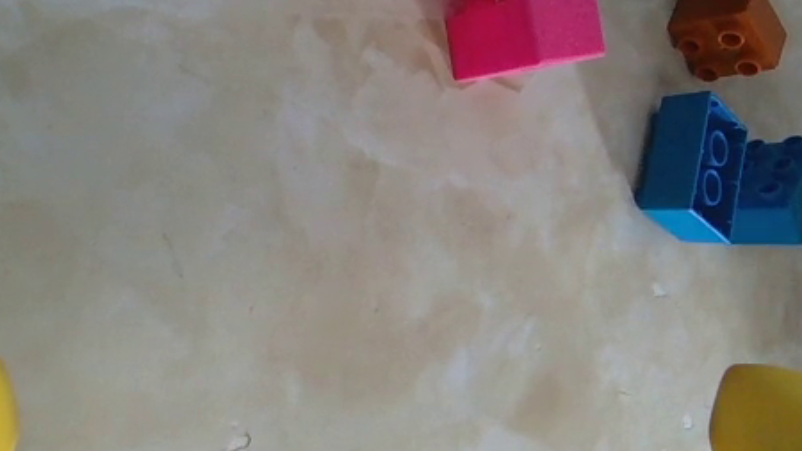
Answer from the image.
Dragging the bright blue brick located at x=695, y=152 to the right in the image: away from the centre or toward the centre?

away from the centre

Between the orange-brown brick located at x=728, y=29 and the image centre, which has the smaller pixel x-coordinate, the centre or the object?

the centre

